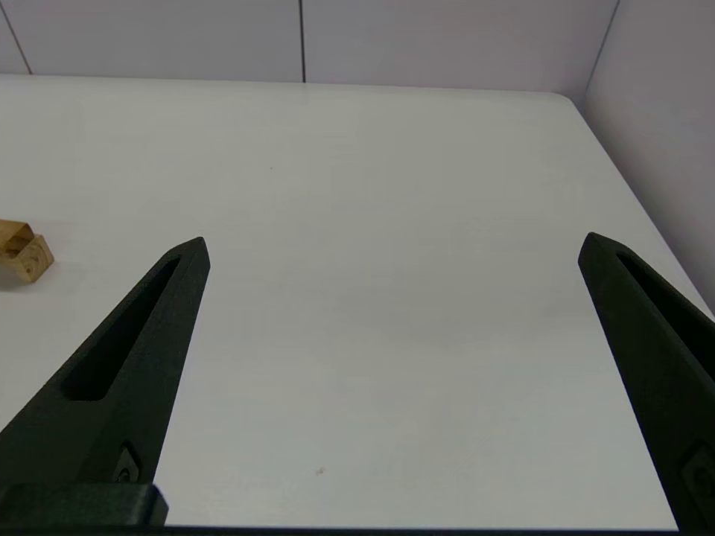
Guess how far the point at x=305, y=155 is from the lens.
about 53.2 centimetres
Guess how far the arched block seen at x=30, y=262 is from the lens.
about 36.7 centimetres
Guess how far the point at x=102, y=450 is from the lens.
about 6.9 centimetres
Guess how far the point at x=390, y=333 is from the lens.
about 34.8 centimetres
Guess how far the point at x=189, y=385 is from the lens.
about 31.0 centimetres
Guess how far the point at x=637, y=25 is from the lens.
about 55.6 centimetres
